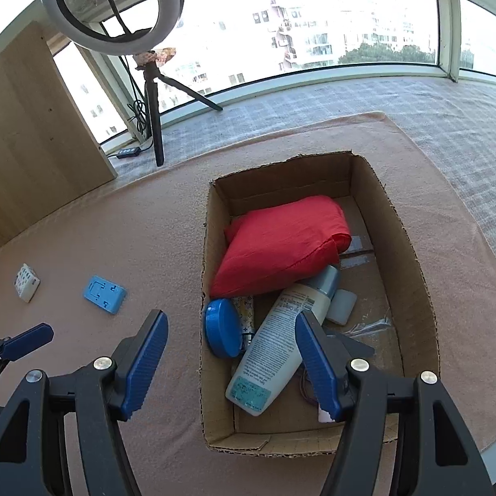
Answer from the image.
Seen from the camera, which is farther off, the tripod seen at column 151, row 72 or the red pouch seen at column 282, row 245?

Of the tripod seen at column 151, row 72 and the red pouch seen at column 282, row 245, the camera is farther from the tripod.

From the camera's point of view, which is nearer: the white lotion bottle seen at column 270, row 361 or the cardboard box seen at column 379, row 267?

In the comparison between the white lotion bottle seen at column 270, row 361 and the cardboard box seen at column 379, row 267, the closer to the camera is the white lotion bottle.

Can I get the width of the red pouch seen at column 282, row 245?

The true width of the red pouch seen at column 282, row 245 is 10.5 cm.

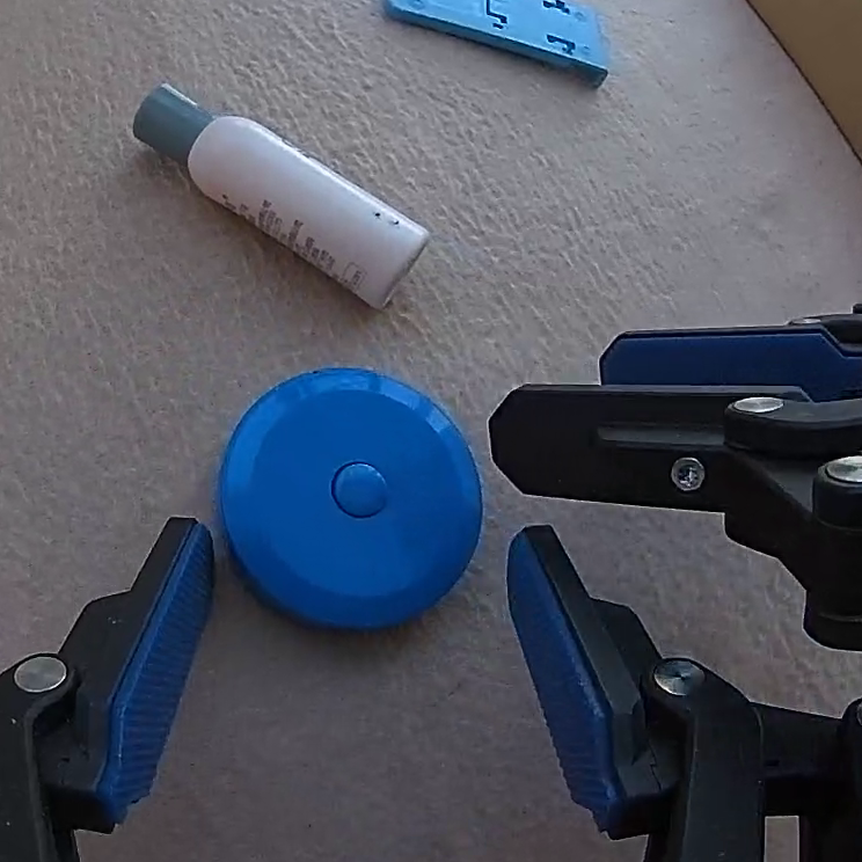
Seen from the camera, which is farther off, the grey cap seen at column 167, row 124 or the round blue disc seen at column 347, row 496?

Of the grey cap seen at column 167, row 124 and the round blue disc seen at column 347, row 496, the camera is farther from the grey cap.

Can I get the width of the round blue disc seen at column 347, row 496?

The true width of the round blue disc seen at column 347, row 496 is 4.6 cm.

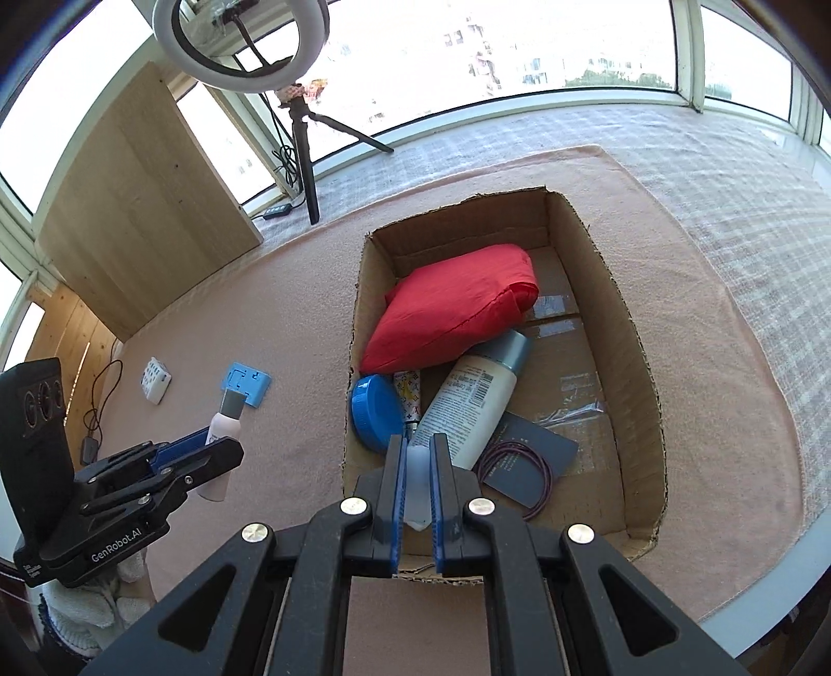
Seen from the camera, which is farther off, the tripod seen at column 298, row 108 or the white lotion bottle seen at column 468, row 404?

Of the tripod seen at column 298, row 108 and the white lotion bottle seen at column 468, row 404, the camera is farther from the tripod.

